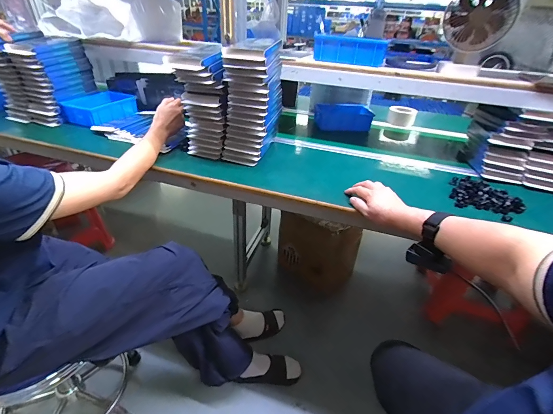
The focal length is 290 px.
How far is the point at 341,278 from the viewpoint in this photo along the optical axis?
128.7 cm

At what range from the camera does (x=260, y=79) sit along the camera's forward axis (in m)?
0.65

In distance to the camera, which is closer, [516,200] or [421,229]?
[421,229]

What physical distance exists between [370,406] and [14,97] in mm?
1481

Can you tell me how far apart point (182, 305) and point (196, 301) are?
1.28 inches

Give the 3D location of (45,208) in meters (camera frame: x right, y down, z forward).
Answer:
(-0.382, 0.002, 0.486)

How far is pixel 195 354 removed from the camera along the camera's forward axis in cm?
84.6

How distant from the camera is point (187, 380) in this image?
1000 mm

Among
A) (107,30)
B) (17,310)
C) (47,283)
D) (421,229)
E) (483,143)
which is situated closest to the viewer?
(421,229)

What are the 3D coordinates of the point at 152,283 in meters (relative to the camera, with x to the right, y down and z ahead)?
(-0.291, 0.181, 0.691)

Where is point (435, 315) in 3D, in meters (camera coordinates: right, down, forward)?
(0.612, 0.416, 1.130)

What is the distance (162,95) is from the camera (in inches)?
40.45

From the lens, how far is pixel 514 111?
79.6cm

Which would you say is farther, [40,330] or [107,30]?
[107,30]

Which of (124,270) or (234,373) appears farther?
(234,373)

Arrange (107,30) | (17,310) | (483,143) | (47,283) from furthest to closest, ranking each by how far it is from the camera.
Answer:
(107,30) → (483,143) → (47,283) → (17,310)

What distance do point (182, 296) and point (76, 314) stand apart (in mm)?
220

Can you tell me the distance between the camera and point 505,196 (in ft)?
2.31

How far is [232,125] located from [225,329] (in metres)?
0.56

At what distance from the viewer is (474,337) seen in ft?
3.50

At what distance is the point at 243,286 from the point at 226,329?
50.2 cm

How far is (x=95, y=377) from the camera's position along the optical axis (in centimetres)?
96.0

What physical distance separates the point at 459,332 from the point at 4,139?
1.59 metres
